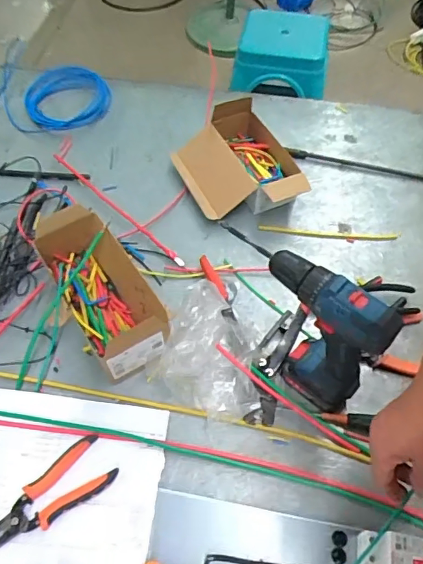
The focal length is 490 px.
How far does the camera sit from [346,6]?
2497mm

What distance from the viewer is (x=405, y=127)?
38.47 inches

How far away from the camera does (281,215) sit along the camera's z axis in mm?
854

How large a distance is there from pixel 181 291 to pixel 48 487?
32.2 centimetres

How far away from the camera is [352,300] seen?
19.96 inches

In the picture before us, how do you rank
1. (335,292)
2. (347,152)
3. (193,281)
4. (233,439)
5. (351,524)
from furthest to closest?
1. (347,152)
2. (193,281)
3. (233,439)
4. (351,524)
5. (335,292)

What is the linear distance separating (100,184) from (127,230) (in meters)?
0.127

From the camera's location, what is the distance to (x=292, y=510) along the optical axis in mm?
588

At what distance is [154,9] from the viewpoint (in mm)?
2490

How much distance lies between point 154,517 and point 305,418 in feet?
0.745

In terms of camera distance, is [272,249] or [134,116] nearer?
[272,249]

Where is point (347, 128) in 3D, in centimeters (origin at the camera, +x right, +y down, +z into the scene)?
(27.0, -30.5, 98.0)

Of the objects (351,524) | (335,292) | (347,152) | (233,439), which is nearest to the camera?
(335,292)

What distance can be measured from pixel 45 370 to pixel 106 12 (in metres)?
2.273

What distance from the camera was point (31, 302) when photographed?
0.721 meters

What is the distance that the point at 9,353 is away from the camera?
2.315 feet

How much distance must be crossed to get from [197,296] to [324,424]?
0.248m

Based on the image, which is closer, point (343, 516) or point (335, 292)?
point (335, 292)

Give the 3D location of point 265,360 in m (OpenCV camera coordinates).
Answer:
(0.074, 0.109, 0.678)

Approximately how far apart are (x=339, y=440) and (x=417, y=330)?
21.4 cm

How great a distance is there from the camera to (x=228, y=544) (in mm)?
566

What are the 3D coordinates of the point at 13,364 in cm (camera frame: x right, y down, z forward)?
(-27.6, 11.5, 68.2)

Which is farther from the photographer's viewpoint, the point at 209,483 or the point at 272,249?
the point at 272,249
